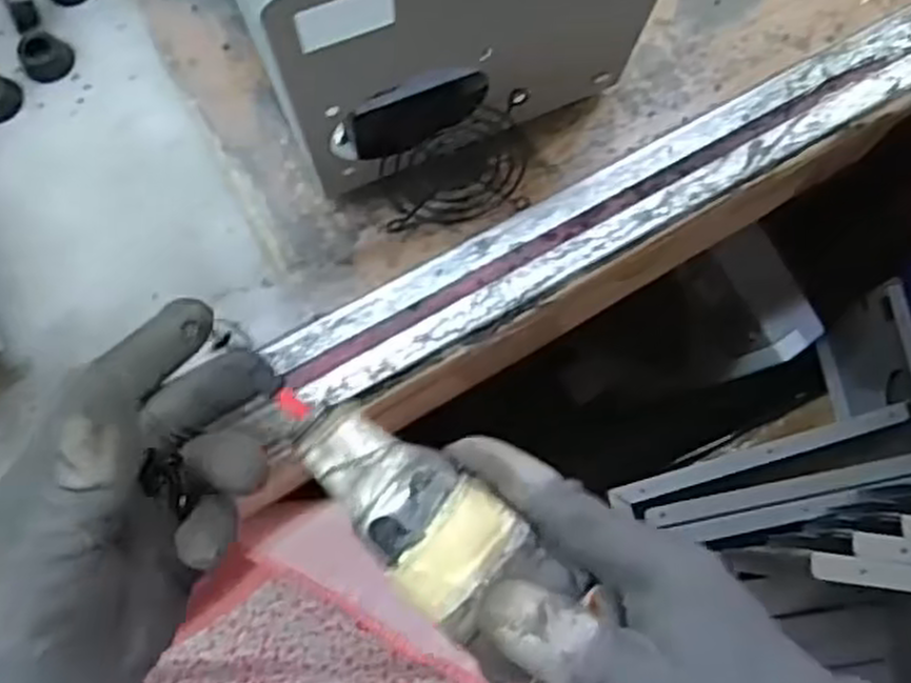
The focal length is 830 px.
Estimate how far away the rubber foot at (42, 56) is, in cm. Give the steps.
Edges: (18, 56), (75, 56)
Physical size ≈ 2.8 cm
Size in the image = 75 − 18 = 57 px
Depth = focal length × physical size ÷ size in the image = 830 × 2.8 ÷ 57 = 40.8 cm
